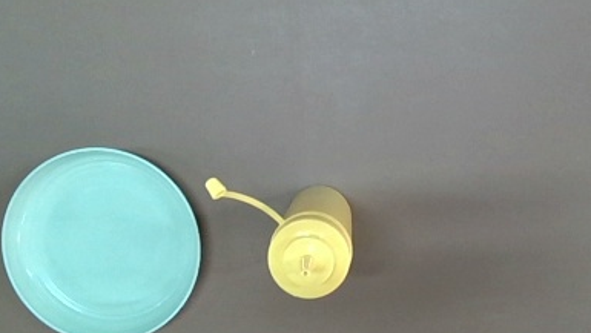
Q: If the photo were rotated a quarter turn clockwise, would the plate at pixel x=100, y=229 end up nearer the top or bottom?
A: Top
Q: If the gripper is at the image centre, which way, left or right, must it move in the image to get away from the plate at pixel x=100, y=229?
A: Right
